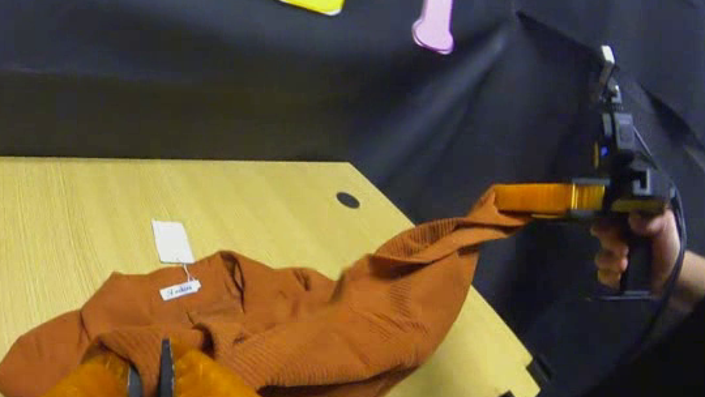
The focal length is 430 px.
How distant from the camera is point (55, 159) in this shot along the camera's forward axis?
0.486 meters

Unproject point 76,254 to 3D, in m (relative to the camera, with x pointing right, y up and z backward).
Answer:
(-0.305, -0.079, -0.394)

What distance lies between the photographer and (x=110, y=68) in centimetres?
43.2

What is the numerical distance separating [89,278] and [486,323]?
0.621 m

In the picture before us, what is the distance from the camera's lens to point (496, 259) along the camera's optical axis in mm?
1097

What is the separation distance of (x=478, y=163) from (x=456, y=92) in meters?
0.234

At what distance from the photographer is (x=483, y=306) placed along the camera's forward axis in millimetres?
724

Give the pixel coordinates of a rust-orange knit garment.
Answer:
(291,324)

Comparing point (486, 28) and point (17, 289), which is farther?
point (486, 28)

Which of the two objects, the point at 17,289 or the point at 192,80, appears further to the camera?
the point at 192,80

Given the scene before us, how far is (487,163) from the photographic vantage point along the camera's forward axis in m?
1.106

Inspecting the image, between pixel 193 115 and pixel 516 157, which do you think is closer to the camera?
pixel 193 115

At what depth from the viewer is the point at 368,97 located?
0.809 metres

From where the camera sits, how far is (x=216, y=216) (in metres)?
0.581

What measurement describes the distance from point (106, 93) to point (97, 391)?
49.1cm

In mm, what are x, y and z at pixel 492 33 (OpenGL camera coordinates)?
(416, 451, -992)

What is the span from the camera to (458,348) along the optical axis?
58.3 centimetres

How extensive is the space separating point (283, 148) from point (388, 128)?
0.280 m
